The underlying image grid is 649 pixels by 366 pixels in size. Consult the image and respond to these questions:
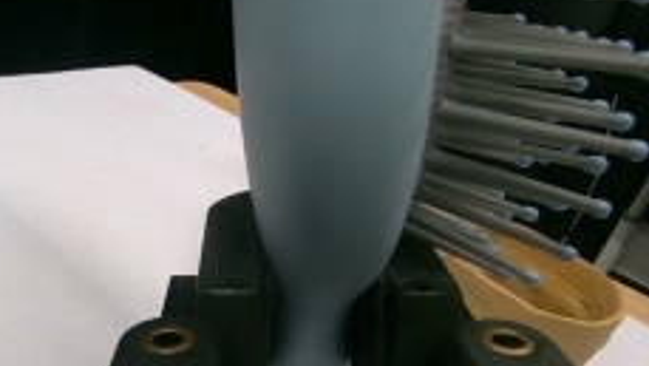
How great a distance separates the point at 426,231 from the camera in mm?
95

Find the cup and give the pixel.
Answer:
[539,302]

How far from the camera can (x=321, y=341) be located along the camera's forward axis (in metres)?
0.084

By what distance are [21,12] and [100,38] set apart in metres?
0.195

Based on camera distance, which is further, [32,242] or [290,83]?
[32,242]

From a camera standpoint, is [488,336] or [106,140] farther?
[106,140]

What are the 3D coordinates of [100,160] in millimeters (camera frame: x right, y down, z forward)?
(-146, -15, 388)

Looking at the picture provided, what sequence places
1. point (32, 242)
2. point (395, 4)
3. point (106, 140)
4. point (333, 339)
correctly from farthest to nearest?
point (106, 140), point (32, 242), point (333, 339), point (395, 4)

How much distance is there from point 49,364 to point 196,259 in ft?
0.348

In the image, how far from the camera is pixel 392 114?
6.9 centimetres

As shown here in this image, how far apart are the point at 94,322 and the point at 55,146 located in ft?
0.590

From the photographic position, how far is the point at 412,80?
0.069 m

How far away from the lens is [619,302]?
0.231m

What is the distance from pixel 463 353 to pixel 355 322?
0.018 m

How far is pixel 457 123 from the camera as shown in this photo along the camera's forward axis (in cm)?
9.4

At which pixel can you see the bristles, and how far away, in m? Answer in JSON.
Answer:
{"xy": [534, 75], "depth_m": 0.095}

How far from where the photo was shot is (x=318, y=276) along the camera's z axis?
78 millimetres

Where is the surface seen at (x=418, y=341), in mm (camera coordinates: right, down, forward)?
(11, 19, 75)

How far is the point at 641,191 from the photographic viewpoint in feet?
5.041
